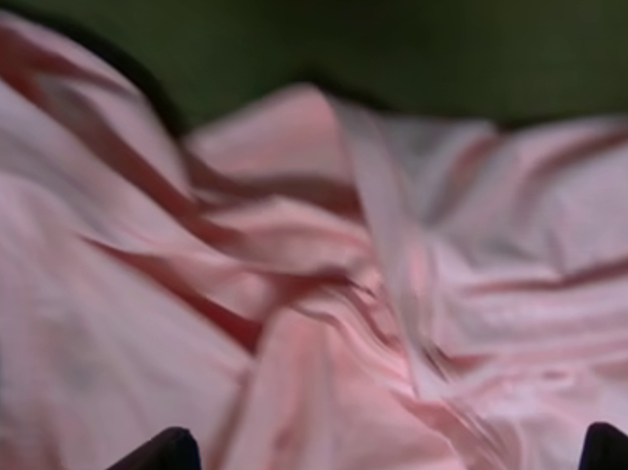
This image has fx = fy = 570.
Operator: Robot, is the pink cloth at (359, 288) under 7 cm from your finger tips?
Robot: no
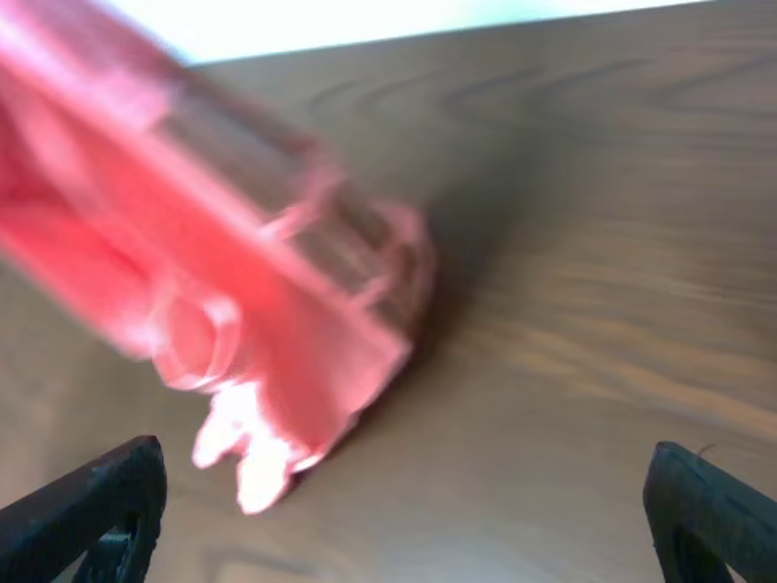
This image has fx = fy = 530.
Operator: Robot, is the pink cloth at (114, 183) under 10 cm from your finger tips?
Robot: no
